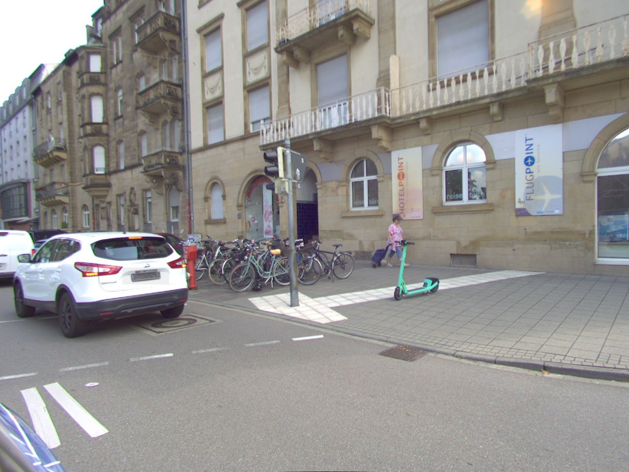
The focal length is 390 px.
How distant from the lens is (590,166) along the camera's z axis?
9.04m

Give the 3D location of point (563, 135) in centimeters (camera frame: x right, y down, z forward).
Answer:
(613, -242, 940)

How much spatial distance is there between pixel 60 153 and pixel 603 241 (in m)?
38.5

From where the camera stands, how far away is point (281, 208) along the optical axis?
54.3ft

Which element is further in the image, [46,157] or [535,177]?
[46,157]

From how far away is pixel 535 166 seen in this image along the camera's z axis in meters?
9.84

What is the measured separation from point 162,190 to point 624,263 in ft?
73.3

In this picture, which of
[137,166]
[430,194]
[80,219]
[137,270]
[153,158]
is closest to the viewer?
[137,270]

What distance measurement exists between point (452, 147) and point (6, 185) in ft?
178

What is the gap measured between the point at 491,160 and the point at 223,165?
1299cm

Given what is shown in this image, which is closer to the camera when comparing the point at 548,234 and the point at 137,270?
the point at 137,270

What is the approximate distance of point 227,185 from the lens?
19212 millimetres

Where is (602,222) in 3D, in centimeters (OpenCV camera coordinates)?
(695, -33, 916)

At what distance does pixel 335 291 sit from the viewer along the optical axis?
895 cm

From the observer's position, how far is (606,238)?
9221 millimetres

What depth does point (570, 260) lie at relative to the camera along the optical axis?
370 inches

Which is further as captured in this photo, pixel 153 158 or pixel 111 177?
pixel 111 177

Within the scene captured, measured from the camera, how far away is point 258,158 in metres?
17.6

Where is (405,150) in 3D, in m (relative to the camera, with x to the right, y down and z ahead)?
(2.92, -2.64, 12.38)

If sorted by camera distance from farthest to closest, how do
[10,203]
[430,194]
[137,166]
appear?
[10,203], [137,166], [430,194]

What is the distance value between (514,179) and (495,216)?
1.08m

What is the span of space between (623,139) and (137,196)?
84.0 ft

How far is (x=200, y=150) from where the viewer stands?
2067cm
